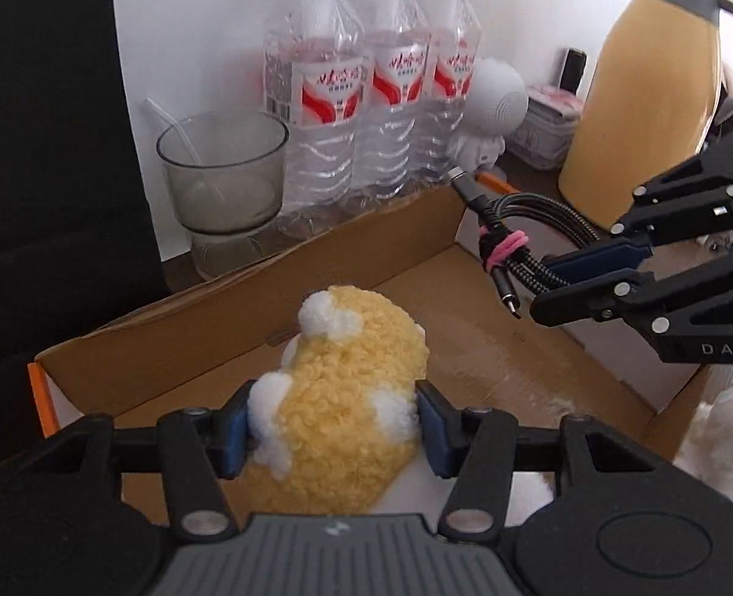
Camera distance of the open cardboard box at 196,322? The open cardboard box at 196,322 sits about 9.1 in away.
Camera distance of the yellow-and-white plush toy at 341,395? The yellow-and-white plush toy at 341,395 sits about 5.0 in away.
Camera distance of the spot at 30,127? The spot at 30,127 sits about 4.9 in away.
Camera distance of the spot at 550,107? The spot at 550,107 sits about 18.3 in away.
Camera distance of the spot at 618,403? The spot at 618,403 sits about 11.0 in away.
Camera distance of the spot at 661,107? The spot at 661,107 sits about 13.0 in away.
is the spot at 630,116 further away than 30 in from cam
True or false? False.
What is the distance between the spot at 721,309 and the spot at 550,107, measured point to point? Roughly 16.4 in in a straight line.
